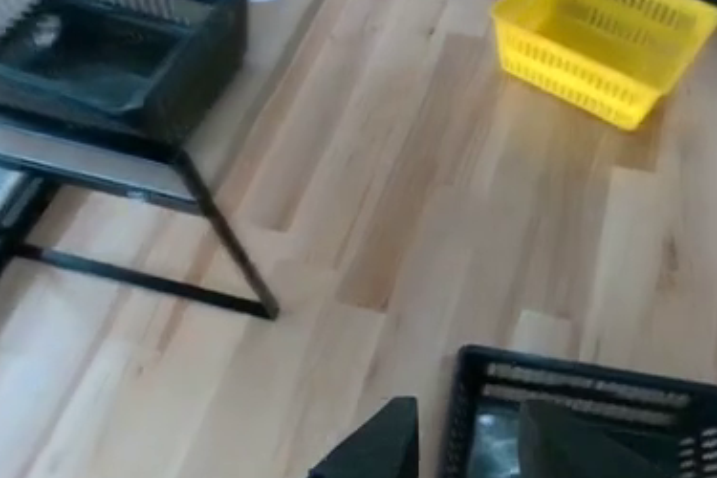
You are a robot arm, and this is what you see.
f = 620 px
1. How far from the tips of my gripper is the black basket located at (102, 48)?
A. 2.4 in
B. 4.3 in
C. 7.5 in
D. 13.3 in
D. 13.3 in
